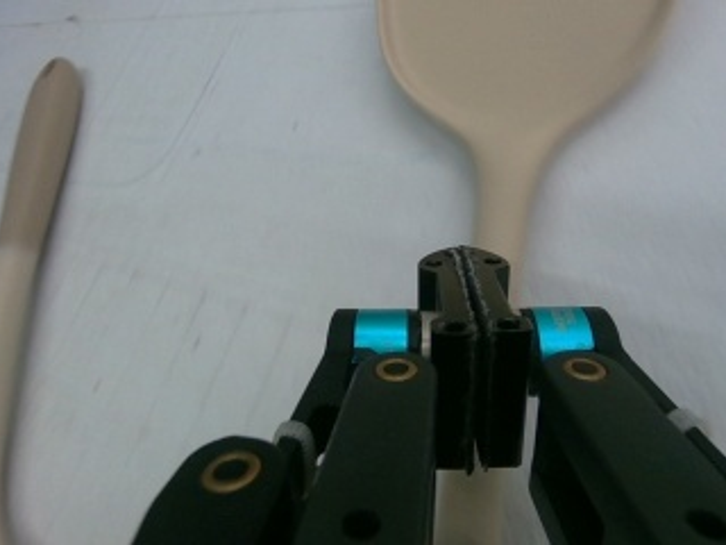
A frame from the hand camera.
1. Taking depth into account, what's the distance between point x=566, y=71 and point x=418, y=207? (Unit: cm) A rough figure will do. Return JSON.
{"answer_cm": 6}
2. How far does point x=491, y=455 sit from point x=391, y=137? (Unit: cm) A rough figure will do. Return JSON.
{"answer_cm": 12}
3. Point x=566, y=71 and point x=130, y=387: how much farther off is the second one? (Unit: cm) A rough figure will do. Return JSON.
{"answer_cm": 3}
